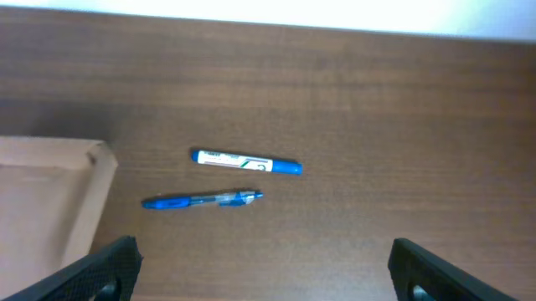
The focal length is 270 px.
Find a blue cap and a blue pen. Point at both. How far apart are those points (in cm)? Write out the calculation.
Blue cap: pixel (283, 166), depth ≈ 34.7 cm
Blue pen: pixel (235, 199), depth ≈ 33.4 cm
Difference in the image plane ≈ 7.1 cm
Depth difference = 34.7 − 33.4 = 1.3 cm
Distance = √(difference in the image plane² + depth difference²) = √(7.1² + 1.3²) = 7.2 cm
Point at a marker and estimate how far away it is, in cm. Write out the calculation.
Location: (213, 158)
Opposite edges: (192, 155), (301, 169)
Apparent size = √((301 − 192)² + (169 − 155)²) = 110 px
Physical size ≈ 14.0 cm
Depth = focal length × physical size / apparent size = 270 × 14.0 / 110 = 34.4 cm
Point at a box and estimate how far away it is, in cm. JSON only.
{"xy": [56, 170], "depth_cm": 27.1}
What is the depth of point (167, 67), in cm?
38.8
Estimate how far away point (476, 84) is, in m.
0.433
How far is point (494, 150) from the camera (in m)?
0.400
